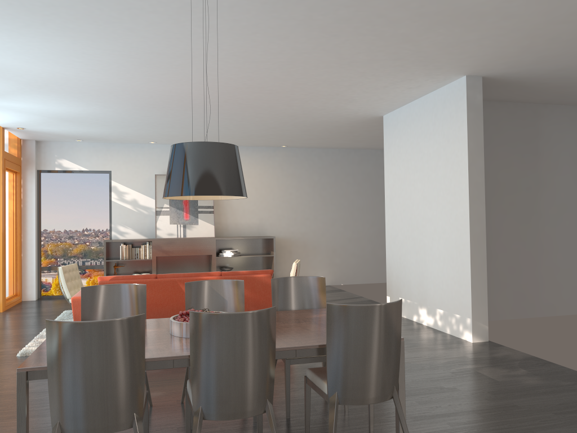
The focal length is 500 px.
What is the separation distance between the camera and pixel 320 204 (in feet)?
37.6

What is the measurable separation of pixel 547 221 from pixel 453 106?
2616 mm

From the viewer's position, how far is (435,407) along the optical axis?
150 inches

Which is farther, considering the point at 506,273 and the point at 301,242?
the point at 301,242

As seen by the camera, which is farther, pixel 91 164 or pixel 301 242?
pixel 301 242

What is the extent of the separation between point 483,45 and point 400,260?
356 centimetres

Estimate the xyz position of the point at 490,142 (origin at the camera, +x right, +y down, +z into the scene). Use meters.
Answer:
(2.91, -0.99, 7.19)

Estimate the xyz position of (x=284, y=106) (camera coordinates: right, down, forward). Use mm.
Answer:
(-54, -1551, 7365)

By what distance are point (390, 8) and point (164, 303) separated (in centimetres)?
398

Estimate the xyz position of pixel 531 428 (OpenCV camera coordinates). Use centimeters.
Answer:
(166, 147, 341)

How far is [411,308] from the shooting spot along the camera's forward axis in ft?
23.8

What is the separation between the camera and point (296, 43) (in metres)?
4.79

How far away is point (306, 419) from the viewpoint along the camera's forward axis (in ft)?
10.7

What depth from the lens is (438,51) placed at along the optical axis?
5.06m

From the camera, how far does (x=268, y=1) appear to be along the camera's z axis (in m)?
3.88

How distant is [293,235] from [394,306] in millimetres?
8436

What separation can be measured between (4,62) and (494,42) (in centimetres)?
498

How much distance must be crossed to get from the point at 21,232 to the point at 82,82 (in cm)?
513

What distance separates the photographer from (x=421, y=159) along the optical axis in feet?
22.7

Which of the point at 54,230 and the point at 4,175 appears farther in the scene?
the point at 54,230

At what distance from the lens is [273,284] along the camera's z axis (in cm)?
414

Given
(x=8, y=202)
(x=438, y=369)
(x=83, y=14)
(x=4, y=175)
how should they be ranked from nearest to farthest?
(x=83, y=14) → (x=438, y=369) → (x=4, y=175) → (x=8, y=202)

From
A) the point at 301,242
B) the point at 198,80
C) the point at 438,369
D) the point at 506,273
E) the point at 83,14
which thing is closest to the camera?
the point at 83,14
